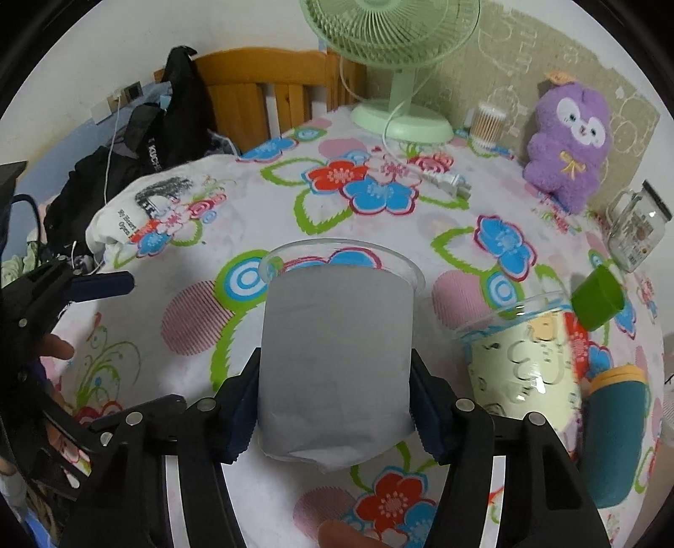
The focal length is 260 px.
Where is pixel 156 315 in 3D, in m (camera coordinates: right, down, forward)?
(-0.140, 0.022, 0.167)

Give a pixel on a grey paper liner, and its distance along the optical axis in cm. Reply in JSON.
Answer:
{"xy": [337, 354], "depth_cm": 8.3}

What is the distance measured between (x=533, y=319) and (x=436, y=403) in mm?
66

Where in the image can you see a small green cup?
(598,299)

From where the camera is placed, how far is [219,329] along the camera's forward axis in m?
0.164

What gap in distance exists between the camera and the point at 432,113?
35.1 cm

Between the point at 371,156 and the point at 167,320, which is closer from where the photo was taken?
the point at 167,320

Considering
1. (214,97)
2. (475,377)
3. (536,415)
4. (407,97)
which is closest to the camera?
(536,415)

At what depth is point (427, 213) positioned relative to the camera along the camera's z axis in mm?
230

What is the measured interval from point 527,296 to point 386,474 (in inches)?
7.12

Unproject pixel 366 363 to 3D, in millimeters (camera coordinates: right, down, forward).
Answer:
(10, 25, 82)

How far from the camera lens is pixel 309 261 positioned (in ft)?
0.641

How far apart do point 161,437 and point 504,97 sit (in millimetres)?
555

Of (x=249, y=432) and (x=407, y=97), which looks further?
(x=407, y=97)

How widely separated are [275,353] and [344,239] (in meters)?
0.138

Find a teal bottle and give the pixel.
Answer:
(615, 430)

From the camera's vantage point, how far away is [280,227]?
0.709ft

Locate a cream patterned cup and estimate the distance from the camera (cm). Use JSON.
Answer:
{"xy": [522, 371], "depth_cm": 9.1}

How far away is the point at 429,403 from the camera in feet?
0.255

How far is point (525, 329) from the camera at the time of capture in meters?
0.095

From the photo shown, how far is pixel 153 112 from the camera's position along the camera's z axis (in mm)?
481
